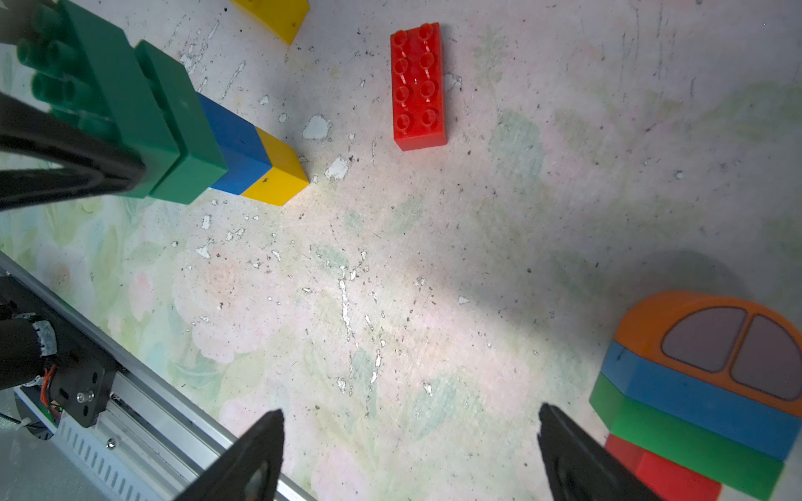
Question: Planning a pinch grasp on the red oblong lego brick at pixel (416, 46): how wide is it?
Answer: 3.1 cm

